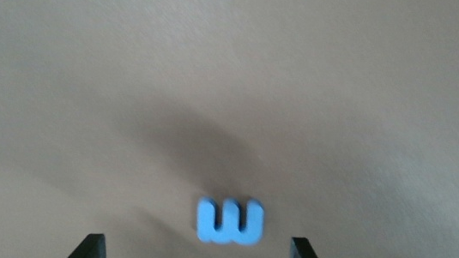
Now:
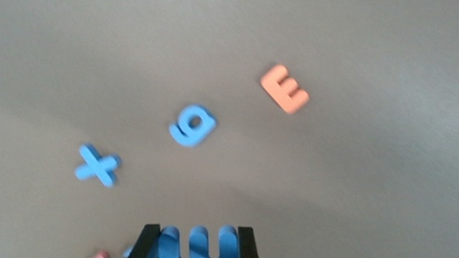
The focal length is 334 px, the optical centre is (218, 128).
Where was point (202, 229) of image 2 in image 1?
moved
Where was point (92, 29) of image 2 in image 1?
[178, 193]
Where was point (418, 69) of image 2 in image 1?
out of view
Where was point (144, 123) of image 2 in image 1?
out of view
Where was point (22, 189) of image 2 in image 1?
out of view
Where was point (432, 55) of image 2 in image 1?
out of view
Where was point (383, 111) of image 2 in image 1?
out of view
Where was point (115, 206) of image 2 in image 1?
out of view
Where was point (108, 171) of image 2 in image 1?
out of view
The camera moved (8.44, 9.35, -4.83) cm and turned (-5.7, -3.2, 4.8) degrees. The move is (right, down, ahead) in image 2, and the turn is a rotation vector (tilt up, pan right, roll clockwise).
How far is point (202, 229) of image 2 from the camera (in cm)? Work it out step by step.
In image 1: it moved, so can't triangulate
Depth by eye ~ 16.0 cm
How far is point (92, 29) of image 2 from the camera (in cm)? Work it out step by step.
In image 1: (178, 193)
Lens distortion: small
Corrected for the turn = (178, 193) rotated by (5.7, 3.2, -4.8) degrees = (201, 161)
Shift in y = 161 - 29 = 132 px
Pixels from centre = 161 - 128 = 33 px
Depth = (focal length * move down - pixels from centre * move ahead) / shift = (334 * 9.35 - 33 * (-4.83)) / 132 = (3122.9 - (-159.39)) / 132 = 3282.29 / 132 = 24.9 cm
